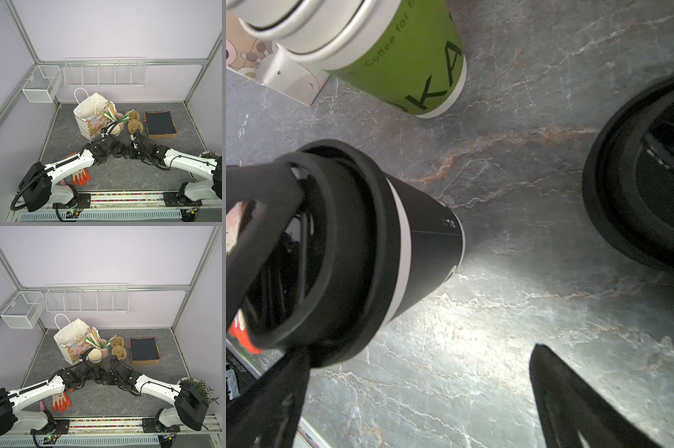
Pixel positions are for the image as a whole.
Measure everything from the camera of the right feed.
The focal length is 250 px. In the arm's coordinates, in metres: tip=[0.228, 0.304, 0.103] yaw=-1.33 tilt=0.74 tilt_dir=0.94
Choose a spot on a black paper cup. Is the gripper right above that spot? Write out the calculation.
Black paper cup: at (406, 240)
Spot straight below the gripper: (488, 305)
Offset right in the picture ≈ -0.003 m
Offset up in the picture ≈ 0.043 m
Picture right, in the arm's axes = (cos(yaw), sin(yaw)) = (cos(-1.33), sin(-1.33)) = (0.238, -0.971)
Picture up, in the arm's axes = (-sin(yaw), cos(yaw)) = (0.971, 0.238)
Move = offset right * picture right + offset up * picture up = -0.003 * (0.238, -0.971) + 0.043 * (0.971, 0.238) = (0.041, 0.013) m
Target = tip + move = (0.228, 0.304) + (0.041, 0.013) = (0.269, 0.317) m
Length of the move = sqrt(0.041^2 + 0.013^2) = 0.043 m
Lined up (within 0.02 m)? 0.043 >= 0.02, so no
